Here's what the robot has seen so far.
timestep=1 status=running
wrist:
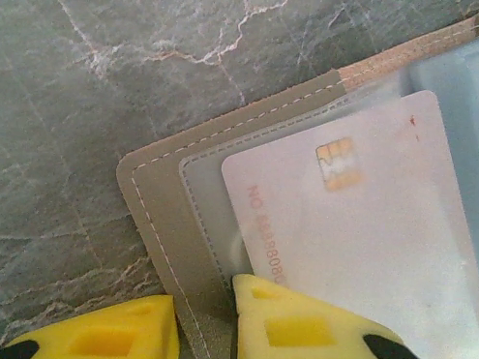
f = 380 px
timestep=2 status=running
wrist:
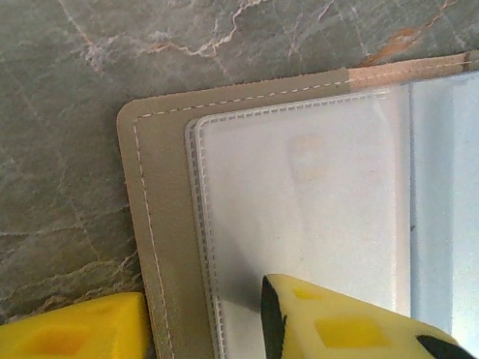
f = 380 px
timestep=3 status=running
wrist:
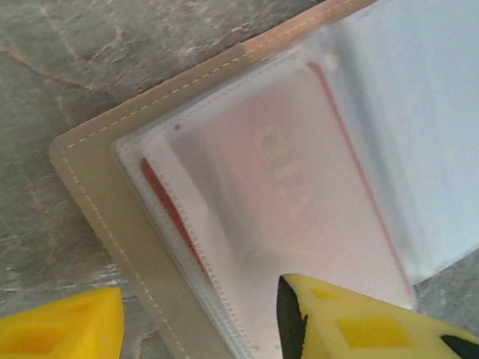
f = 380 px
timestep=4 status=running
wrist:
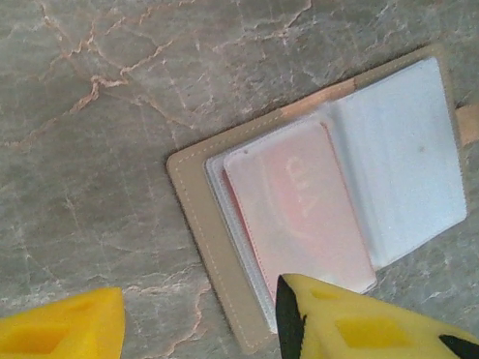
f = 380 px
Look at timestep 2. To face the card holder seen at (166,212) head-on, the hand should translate 0.3in to the left and 0.8in up.
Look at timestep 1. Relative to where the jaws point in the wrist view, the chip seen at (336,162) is 1.2in up.
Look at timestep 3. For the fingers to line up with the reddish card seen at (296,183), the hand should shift 1.1in to the right.
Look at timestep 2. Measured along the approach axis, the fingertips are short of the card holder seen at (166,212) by 0.2in.
